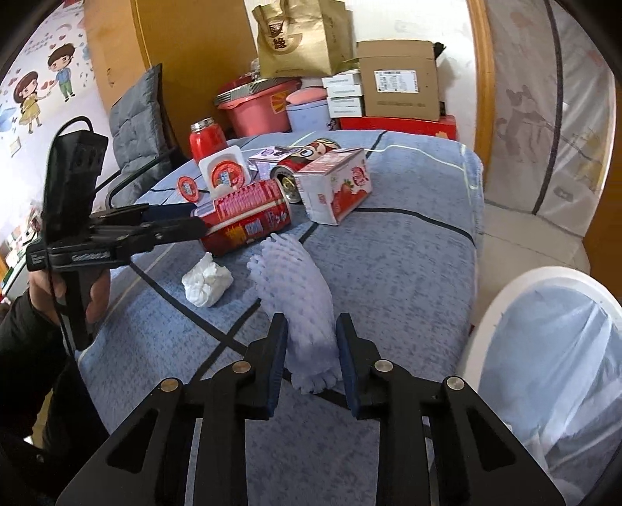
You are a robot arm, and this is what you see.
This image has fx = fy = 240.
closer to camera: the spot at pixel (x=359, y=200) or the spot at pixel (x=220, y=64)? Of the spot at pixel (x=220, y=64) and the spot at pixel (x=359, y=200), the one nearer the lens is the spot at pixel (x=359, y=200).
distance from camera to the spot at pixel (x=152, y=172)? Measured from the camera, the spot at pixel (x=152, y=172) is 541 mm away.
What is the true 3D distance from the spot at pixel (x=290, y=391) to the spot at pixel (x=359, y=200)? A string stretched from the spot at pixel (x=290, y=391) to the spot at pixel (x=359, y=200) would measure 182 mm.
